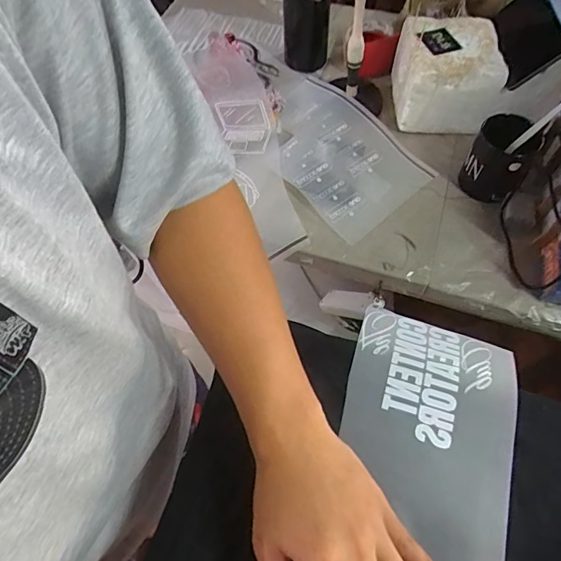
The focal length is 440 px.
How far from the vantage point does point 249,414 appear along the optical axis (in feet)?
1.044

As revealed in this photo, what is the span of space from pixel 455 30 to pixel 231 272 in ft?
2.009

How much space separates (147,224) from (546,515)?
14.16 inches

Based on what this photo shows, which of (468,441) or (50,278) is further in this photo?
(468,441)

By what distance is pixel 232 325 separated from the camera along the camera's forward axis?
0.312 m

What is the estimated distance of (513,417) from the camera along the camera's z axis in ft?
1.152

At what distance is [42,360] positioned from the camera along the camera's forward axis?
0.779ft

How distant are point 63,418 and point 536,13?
0.769 meters

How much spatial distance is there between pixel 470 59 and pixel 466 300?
34.8cm

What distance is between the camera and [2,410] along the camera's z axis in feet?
0.731

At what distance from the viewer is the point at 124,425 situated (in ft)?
1.122

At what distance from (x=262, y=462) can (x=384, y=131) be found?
59.0 centimetres

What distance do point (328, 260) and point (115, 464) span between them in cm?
37.6

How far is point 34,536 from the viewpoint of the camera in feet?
0.891

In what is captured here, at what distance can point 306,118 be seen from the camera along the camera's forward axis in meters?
0.753

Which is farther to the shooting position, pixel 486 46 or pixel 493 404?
pixel 486 46

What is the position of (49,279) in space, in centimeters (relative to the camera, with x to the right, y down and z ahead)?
(-10.7, -0.1, 20.8)

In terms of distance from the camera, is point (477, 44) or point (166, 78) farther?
point (477, 44)

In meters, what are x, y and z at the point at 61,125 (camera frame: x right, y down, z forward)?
(-0.107, -0.076, 0.219)

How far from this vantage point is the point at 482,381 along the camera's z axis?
0.381 m

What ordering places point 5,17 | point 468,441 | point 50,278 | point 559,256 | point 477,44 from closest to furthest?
point 5,17 < point 50,278 < point 468,441 < point 559,256 < point 477,44

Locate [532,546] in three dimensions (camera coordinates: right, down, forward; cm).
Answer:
(18.6, 19.6, 32.5)

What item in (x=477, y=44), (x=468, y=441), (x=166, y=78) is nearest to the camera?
(x=166, y=78)
